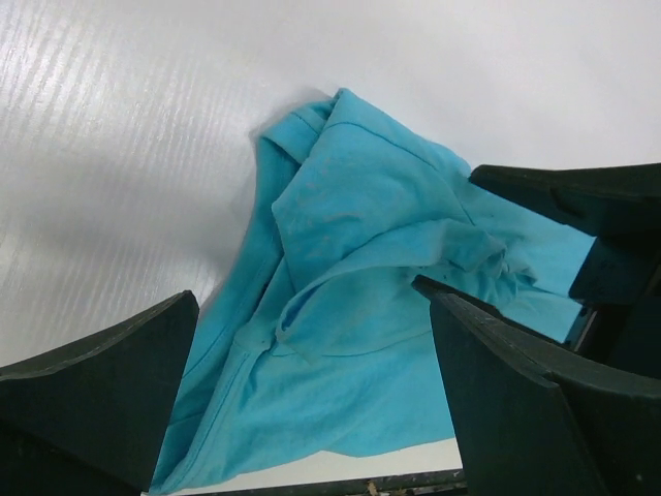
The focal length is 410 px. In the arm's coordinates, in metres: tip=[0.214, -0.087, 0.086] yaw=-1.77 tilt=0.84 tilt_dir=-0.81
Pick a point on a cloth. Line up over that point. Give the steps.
Cloth: at (350, 259)
Where the gripper would land: (248, 265)
Offset right in the image ≈ 0.039 m
Offset up in the image ≈ 0.004 m
Image right, in the arm's axes = (cos(yaw), sin(yaw)) = (cos(-1.77), sin(-1.77)) = (-0.198, -0.980)
Image up, in the arm's axes = (-sin(yaw), cos(yaw)) = (0.980, -0.198)
Move = offset right · image right + offset up · image up = 0.039 · (-0.198, -0.980) + 0.004 · (0.980, -0.198) = (-0.004, -0.039) m
Goal = tip + move = (0.214, -0.087) + (-0.004, -0.039) = (0.210, -0.126) m
Distance to move = √((-0.004)² + (-0.039)²) = 0.039 m
Lined up to begin with (within 0.02 m)? 0.039 ≥ 0.02, so no
